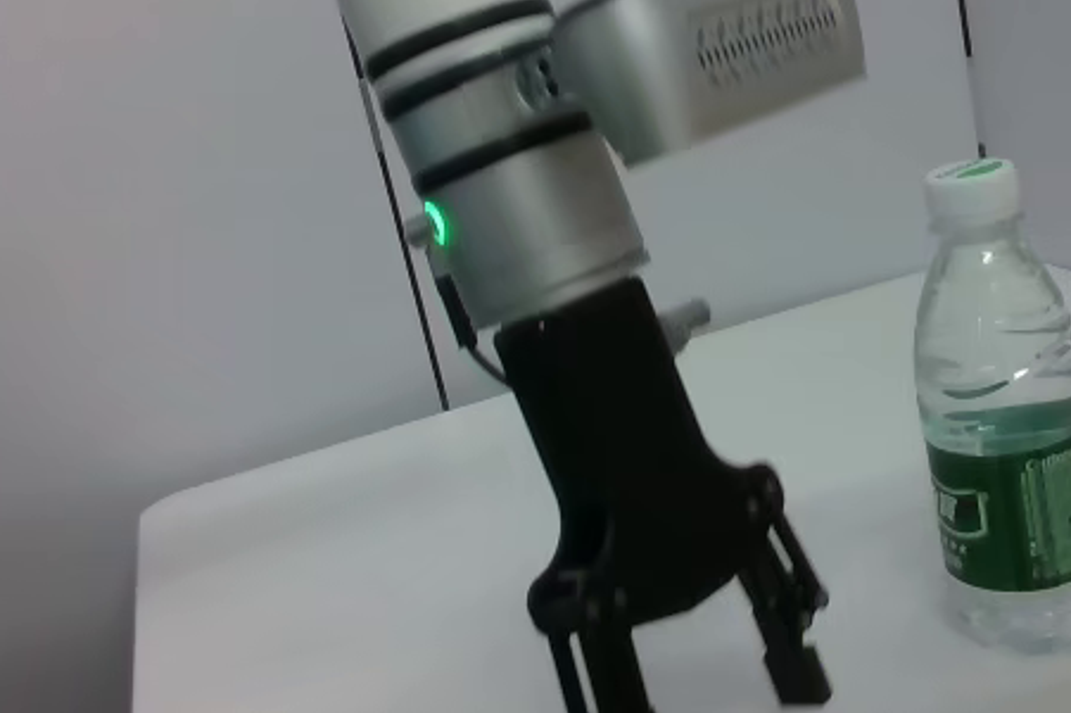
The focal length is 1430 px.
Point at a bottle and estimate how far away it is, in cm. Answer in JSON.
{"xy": [1000, 376], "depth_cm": 49.9}
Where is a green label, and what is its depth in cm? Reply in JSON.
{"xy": [1019, 514], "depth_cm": 50.9}
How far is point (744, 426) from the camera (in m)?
0.81
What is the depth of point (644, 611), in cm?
40.7
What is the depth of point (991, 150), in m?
1.01
